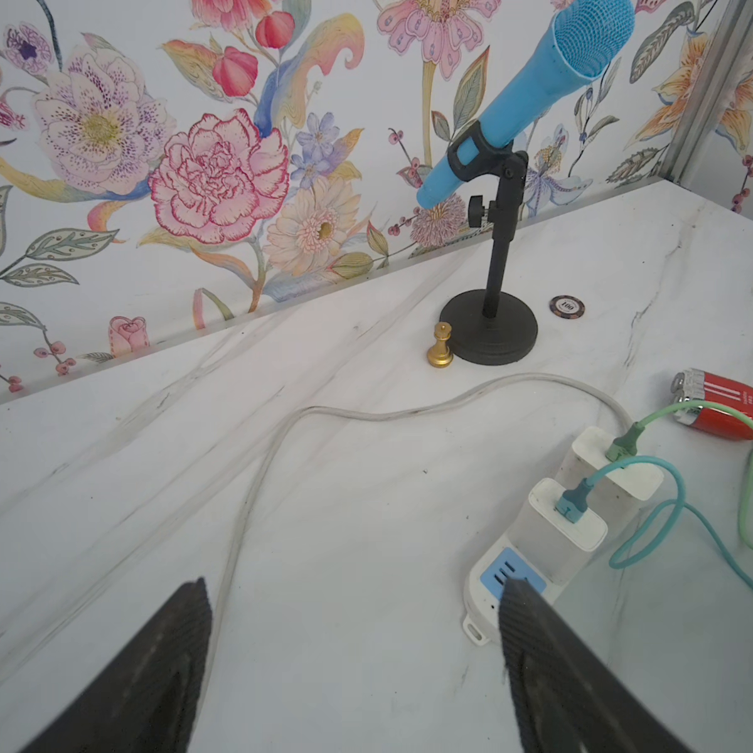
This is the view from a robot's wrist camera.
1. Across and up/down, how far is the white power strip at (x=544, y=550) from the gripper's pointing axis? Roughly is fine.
right: 5 inches / down: 6 inches
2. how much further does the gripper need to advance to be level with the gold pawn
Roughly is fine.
14 inches
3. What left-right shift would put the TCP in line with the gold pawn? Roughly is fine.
right: 4 inches
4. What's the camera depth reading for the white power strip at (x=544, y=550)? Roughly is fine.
11 inches
